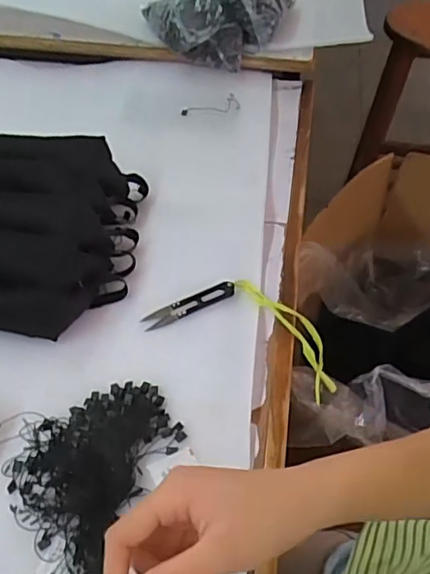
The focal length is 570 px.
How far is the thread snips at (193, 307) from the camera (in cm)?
59.1
